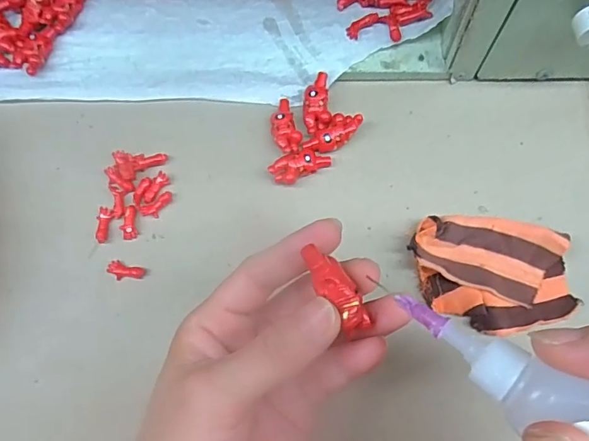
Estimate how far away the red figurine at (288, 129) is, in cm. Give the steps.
Edge pixels: (279, 100), (299, 149)
Physical span: about 3.6 cm
Span in pixels = sqrt((299 - 279)^2 + (149 - 100)^2) = 53 px
Focal length: about 480 px
Distance from the camera = focal length * physical span / span in pixels = 480 * 3.6 / 53 = 32.6 cm
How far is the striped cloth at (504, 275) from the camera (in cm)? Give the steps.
Edge pixels: (407, 246), (569, 246)
Physical span: about 9.9 cm
Span in pixels = 569 - 407 = 162 px
Distance from the camera = focal length * physical span / span in pixels = 480 * 9.9 / 162 = 29.3 cm
